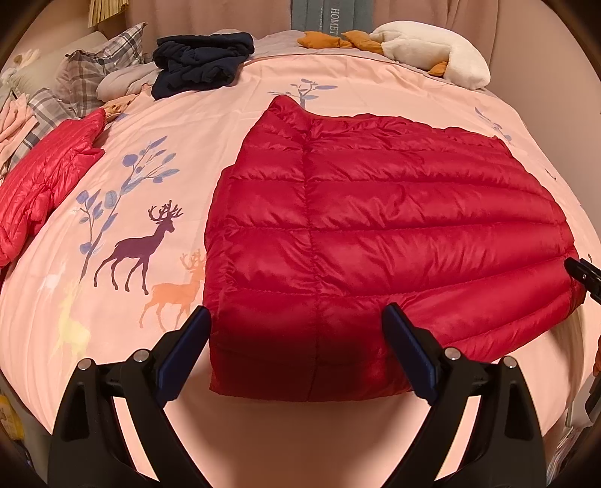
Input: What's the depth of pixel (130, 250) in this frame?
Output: 7.6 in
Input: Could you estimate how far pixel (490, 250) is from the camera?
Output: 4.1 in
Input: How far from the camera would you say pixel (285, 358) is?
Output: 3.9 in
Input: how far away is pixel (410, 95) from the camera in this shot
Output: 18.7 in
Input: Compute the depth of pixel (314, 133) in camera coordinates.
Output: 7.9 in
